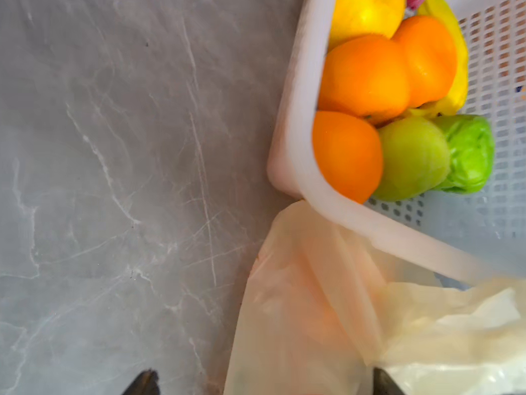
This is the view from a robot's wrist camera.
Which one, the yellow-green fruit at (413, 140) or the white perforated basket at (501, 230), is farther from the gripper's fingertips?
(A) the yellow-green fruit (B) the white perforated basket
B
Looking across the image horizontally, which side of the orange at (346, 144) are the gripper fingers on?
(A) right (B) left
B
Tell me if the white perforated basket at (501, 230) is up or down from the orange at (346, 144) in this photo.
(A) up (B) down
B
